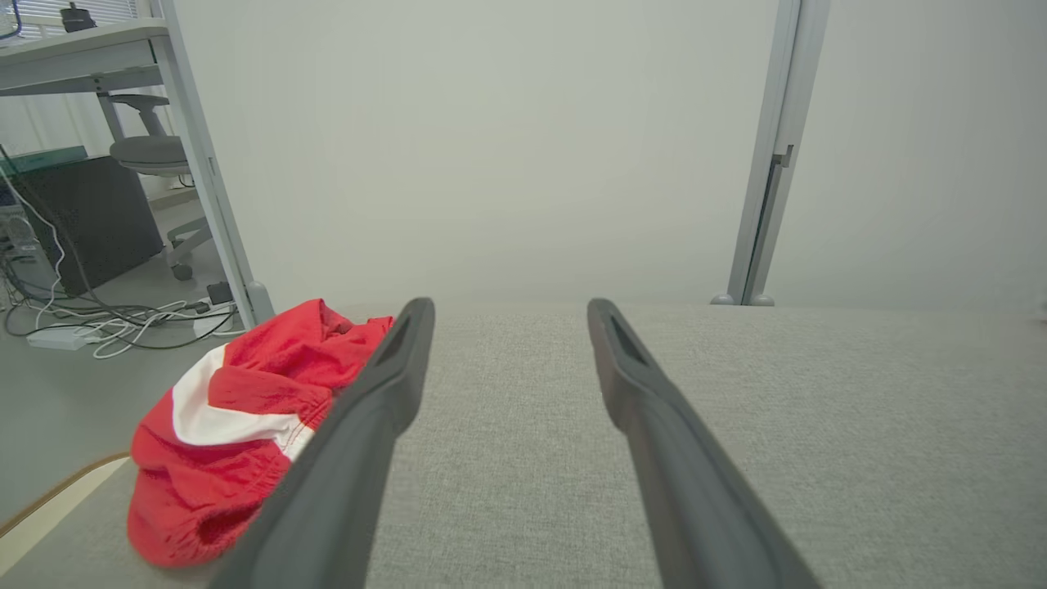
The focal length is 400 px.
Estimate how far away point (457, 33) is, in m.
0.611
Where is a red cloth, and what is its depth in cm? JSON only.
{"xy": [223, 434], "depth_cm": 24.6}
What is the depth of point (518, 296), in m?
0.788
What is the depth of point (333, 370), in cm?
29.5
